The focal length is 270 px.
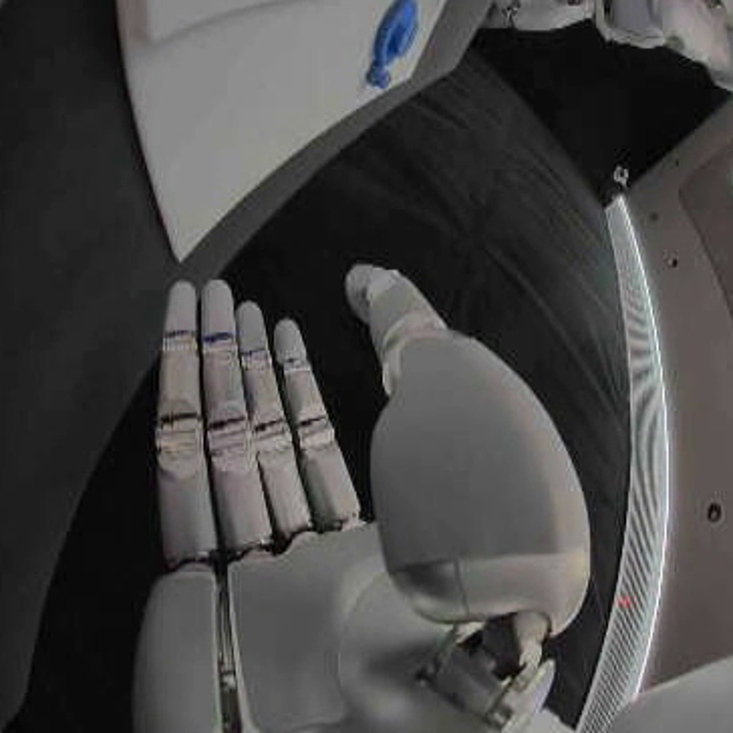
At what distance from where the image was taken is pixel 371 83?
0.711ft

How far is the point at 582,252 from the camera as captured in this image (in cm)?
130.5

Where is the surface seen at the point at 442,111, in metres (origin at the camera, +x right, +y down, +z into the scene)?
(0.377, -1.018, 1.097)

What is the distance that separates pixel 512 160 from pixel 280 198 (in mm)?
1568

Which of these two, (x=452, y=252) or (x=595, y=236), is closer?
(x=452, y=252)

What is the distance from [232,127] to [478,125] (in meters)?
1.597

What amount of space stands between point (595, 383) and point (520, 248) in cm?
63.4

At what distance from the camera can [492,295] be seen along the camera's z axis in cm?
86.8

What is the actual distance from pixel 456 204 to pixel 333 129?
81.4 cm

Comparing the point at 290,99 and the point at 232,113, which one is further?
the point at 290,99

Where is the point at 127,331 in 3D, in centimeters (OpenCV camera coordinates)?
(-15.3, -1.9, 13.3)

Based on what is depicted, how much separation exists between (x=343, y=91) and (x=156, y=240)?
190 millimetres

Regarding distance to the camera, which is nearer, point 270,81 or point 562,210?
point 270,81

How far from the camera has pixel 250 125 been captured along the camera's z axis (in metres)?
0.134

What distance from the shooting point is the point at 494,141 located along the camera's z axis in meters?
1.213

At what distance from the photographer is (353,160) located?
2.596ft

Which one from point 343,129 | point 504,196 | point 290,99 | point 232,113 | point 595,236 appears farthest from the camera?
point 595,236

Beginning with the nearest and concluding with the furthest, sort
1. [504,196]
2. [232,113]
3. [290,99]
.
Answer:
[232,113] → [290,99] → [504,196]

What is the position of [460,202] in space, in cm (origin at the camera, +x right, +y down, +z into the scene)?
(35.7, -50.3, 92.9)

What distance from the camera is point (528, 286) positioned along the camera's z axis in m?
0.964

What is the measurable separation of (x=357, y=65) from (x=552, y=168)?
2.097 meters

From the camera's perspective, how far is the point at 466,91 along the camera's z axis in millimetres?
1293

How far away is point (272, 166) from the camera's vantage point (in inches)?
7.22
